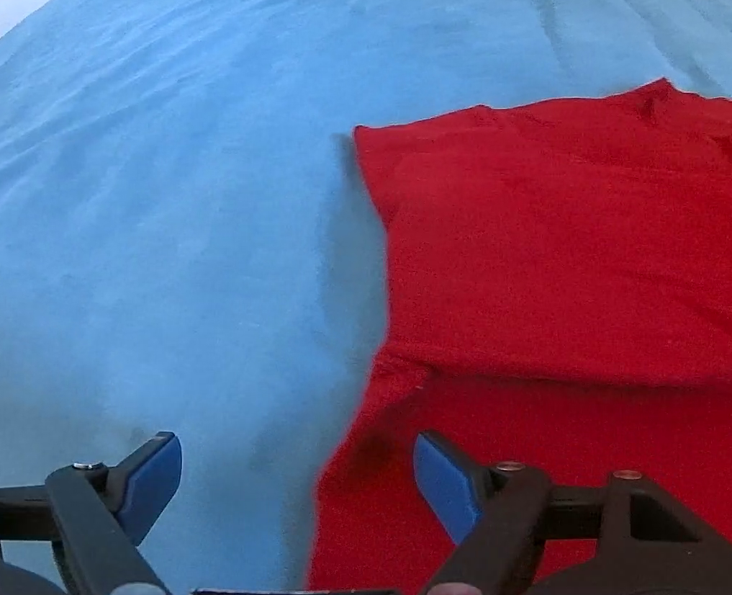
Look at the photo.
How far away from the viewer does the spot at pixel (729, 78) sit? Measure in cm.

Approximately 34.0 centimeters.

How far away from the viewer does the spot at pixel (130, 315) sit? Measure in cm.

Approximately 20.4 centimeters.

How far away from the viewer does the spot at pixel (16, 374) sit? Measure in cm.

Approximately 18.3 centimeters.

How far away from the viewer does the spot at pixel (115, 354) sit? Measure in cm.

Approximately 19.1 centimeters.

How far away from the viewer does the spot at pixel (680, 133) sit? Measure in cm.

Approximately 27.3 centimeters.

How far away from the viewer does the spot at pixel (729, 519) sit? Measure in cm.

Approximately 13.5 centimeters.

